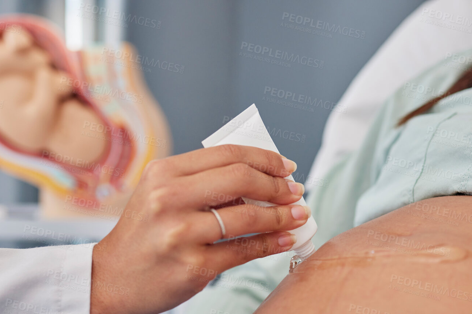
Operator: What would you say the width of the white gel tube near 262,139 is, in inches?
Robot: 1.5
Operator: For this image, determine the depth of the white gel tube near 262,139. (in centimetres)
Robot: 33.2
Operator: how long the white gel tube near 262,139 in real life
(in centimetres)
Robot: 10.3
